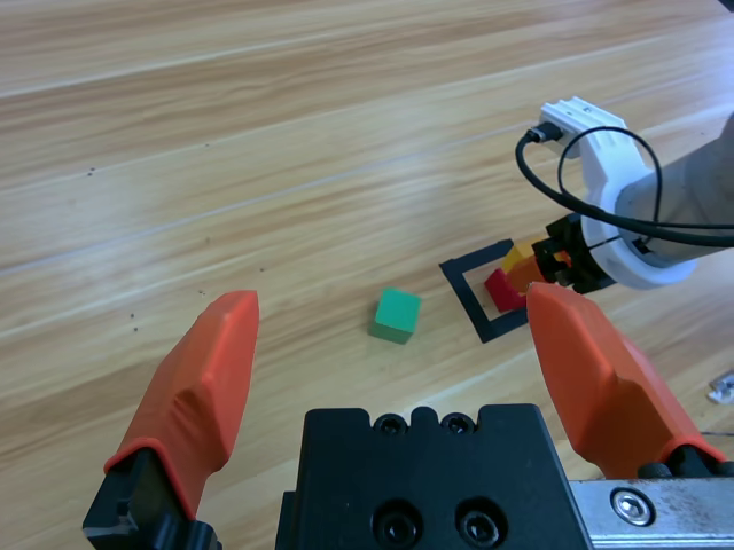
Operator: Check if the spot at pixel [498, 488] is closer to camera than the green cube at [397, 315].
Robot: Yep
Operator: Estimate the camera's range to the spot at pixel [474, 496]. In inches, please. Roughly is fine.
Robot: The spot at pixel [474, 496] sits about 3 inches away.
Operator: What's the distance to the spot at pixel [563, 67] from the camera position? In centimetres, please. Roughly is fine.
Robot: I'd estimate 71 centimetres.
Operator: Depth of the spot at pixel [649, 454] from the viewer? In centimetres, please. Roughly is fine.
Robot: That's 9 centimetres.
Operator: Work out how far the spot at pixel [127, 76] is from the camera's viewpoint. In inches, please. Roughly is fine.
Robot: 23 inches from the camera.
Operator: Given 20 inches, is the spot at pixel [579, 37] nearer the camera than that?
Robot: Nope
